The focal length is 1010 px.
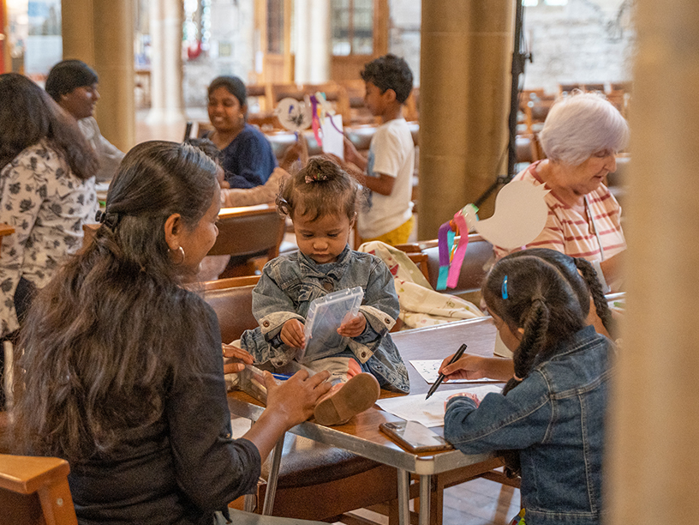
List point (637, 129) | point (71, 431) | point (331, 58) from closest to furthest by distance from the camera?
1. point (637, 129)
2. point (71, 431)
3. point (331, 58)

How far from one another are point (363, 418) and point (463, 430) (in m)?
0.29

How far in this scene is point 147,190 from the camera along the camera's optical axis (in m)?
1.80

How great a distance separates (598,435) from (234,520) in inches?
27.6

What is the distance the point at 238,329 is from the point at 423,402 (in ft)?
2.81

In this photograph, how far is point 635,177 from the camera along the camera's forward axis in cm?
47

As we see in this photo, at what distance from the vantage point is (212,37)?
66.7 ft

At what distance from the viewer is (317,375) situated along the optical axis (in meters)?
2.09

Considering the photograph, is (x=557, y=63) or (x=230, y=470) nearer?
(x=230, y=470)

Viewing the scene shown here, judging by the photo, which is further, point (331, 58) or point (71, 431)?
point (331, 58)

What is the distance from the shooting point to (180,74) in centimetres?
1688

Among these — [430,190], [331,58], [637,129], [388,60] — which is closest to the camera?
[637,129]

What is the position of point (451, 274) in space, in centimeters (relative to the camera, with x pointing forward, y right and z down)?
(258, 26, 3)

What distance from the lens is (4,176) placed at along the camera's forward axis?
12.5 ft

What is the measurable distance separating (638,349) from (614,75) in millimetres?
19686

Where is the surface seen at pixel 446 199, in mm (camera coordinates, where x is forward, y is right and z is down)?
(6298, 605, -392)

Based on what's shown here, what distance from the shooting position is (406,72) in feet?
16.8

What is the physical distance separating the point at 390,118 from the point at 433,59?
1130 millimetres

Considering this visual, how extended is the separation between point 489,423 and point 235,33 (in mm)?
19101

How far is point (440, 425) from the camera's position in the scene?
206 centimetres

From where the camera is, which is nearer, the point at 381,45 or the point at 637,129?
the point at 637,129

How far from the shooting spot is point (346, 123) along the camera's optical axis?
33.4 ft

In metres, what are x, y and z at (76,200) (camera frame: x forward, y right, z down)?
(3.96, -1.08, -0.25)
